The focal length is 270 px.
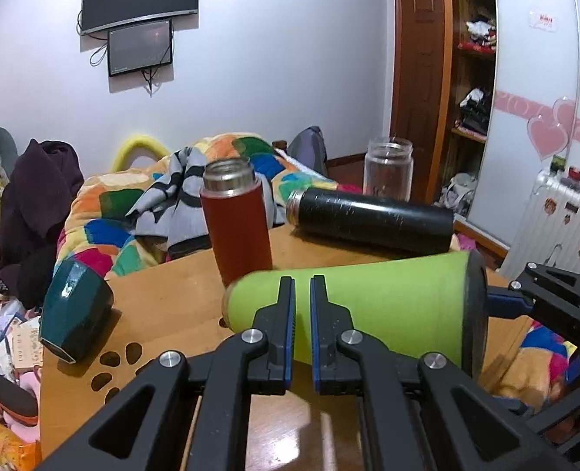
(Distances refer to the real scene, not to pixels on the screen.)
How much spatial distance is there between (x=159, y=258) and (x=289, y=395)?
0.438 meters

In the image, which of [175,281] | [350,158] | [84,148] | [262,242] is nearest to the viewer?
[262,242]

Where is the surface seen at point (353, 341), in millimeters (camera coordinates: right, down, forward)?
(19, 34, 78)

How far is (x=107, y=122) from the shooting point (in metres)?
1.261

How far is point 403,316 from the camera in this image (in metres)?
0.100

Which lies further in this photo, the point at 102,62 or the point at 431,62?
the point at 431,62

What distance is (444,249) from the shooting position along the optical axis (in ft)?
0.888

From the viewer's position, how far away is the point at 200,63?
137.3cm

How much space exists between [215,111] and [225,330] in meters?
1.699

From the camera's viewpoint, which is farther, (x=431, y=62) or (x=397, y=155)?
(x=431, y=62)

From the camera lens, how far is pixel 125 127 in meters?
1.344

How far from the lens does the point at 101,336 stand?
0.215m

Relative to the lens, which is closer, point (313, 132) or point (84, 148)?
point (84, 148)

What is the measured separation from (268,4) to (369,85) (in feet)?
3.948

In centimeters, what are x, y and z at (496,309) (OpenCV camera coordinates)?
(12.1, 4.7, 12.0)

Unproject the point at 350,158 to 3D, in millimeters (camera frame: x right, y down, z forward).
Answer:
(571, -729, 2421)

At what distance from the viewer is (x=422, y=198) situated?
1.913m

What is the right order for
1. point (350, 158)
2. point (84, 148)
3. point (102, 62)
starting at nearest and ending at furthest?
1. point (102, 62)
2. point (84, 148)
3. point (350, 158)

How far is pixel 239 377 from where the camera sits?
2.61 inches

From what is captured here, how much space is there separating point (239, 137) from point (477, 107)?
1.349 meters

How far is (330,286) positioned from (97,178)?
93.9 cm

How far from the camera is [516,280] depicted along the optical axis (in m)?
0.125

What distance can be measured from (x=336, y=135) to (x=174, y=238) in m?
2.055
